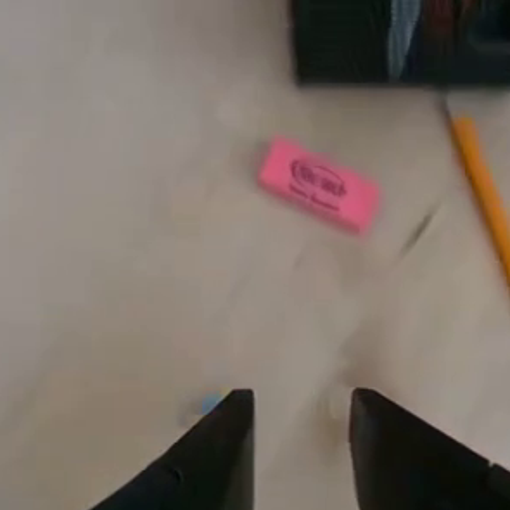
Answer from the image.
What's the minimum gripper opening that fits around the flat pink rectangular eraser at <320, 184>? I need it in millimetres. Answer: 22 mm
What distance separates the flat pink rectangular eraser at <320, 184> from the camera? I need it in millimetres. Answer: 230 mm
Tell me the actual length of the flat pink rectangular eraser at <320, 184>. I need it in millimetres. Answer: 53 mm
